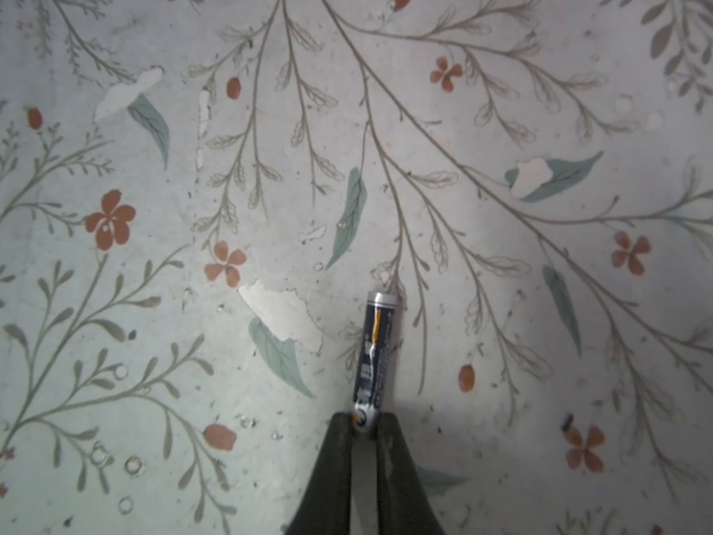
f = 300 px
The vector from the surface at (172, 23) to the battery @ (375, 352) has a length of 141 millimetres.
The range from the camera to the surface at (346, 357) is 103 millimetres.
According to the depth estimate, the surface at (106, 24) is 119 millimetres from the camera.
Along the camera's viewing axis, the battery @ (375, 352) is 98 millimetres out.
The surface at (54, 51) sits 119 millimetres from the camera.
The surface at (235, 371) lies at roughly 105 millimetres from the camera.
